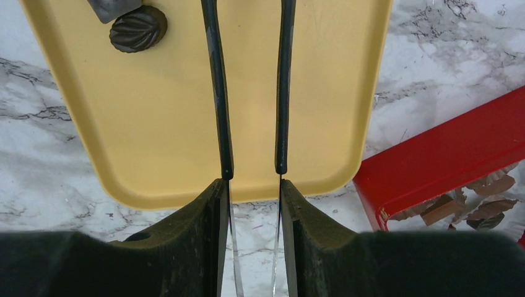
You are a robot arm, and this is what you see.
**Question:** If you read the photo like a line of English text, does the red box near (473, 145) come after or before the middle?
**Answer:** after

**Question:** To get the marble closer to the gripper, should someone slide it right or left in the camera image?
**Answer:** left

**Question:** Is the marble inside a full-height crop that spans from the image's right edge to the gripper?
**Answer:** yes

